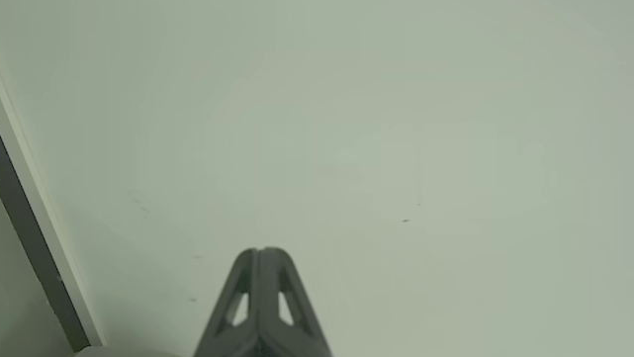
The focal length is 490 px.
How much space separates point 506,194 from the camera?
69.1 cm

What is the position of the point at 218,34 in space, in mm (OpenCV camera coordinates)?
(-117, -170, 586)

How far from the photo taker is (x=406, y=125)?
2.117 ft

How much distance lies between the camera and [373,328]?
2.574ft

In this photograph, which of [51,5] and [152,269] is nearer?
[51,5]

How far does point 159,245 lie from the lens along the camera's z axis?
700mm

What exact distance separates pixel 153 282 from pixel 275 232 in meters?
0.217

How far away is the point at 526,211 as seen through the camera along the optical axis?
2.305 ft

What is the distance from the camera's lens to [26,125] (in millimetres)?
613

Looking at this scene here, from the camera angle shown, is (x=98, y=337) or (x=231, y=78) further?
(x=98, y=337)

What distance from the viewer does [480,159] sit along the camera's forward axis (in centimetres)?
66.9

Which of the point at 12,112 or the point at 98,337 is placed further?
the point at 98,337

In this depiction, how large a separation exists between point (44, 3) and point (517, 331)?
0.832 metres

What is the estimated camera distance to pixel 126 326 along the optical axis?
0.762 meters

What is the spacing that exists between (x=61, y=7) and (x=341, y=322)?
601 mm

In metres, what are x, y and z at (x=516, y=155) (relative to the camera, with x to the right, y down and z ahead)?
(0.260, -0.027, 0.667)

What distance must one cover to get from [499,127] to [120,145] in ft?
1.628

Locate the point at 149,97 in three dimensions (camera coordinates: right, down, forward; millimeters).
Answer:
(-212, -104, 610)

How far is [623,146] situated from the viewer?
66.7 cm

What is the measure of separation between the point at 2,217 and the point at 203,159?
324 millimetres

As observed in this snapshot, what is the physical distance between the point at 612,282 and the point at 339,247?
0.418m
